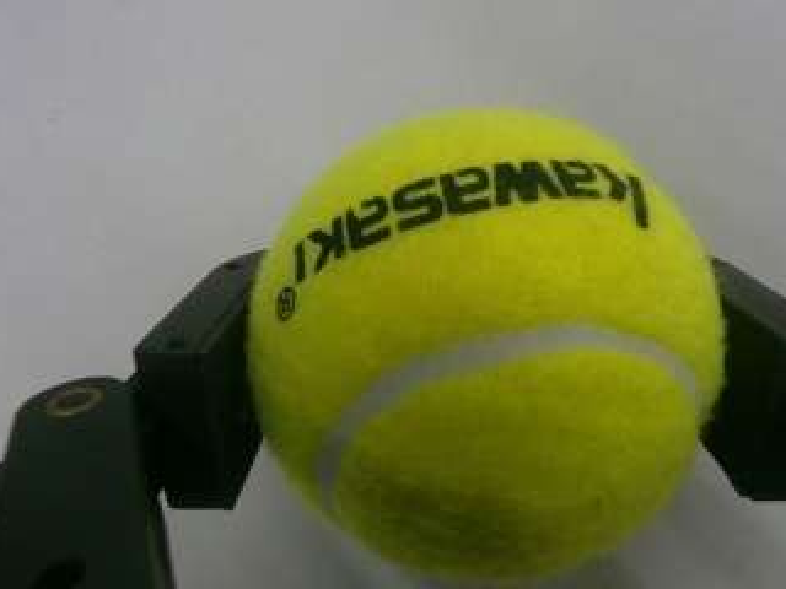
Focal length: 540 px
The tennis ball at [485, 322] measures 5.8 cm across.
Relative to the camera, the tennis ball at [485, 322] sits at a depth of 5.5 cm.
